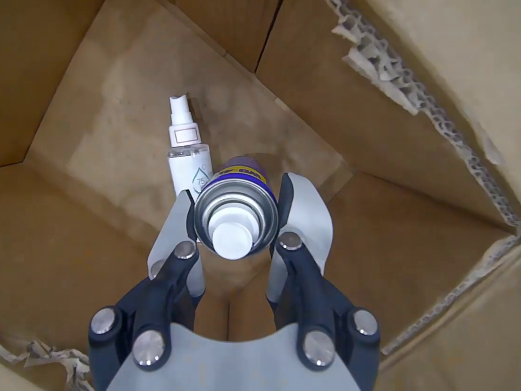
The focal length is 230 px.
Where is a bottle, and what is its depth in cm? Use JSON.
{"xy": [189, 160], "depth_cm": 20.3}
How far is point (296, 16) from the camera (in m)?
0.09
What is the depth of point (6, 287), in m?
0.14
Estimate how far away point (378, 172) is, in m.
0.19
